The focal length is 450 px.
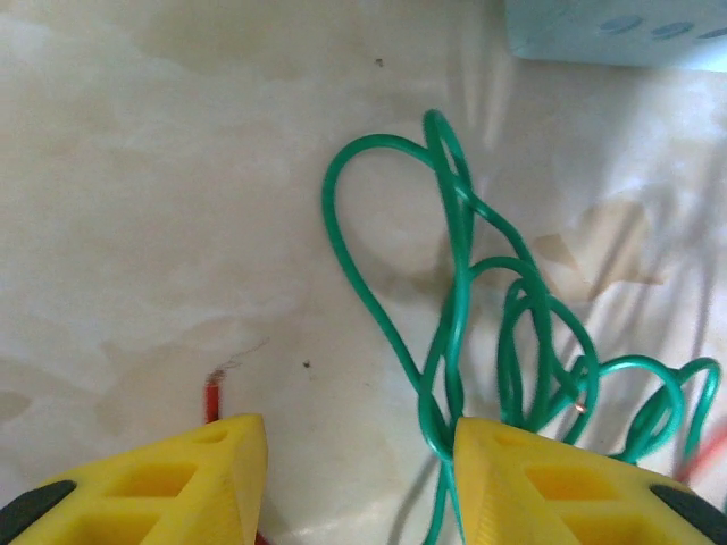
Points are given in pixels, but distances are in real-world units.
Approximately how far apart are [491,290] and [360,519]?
0.065 m

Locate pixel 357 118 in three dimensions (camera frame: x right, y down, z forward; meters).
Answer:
(0.000, -0.038, 0.106)

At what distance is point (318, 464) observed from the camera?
0.104 metres

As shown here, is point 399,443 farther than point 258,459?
Yes

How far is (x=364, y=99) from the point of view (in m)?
0.107

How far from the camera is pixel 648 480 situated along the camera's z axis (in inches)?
2.56

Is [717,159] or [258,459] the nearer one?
[258,459]

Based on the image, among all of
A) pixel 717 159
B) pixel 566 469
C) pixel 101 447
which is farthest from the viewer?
pixel 717 159

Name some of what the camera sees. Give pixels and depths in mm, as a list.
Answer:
- table [136, 170]: 94 mm

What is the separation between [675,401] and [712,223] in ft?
0.187

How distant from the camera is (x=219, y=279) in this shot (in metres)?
0.098

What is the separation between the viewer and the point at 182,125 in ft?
0.316

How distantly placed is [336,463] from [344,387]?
1.8 centimetres

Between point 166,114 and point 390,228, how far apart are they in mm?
56

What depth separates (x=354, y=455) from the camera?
10.6cm

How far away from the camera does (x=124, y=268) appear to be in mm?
93

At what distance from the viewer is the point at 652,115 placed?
13.0 centimetres

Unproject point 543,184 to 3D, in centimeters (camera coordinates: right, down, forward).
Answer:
(5.1, -2.5, 12.0)
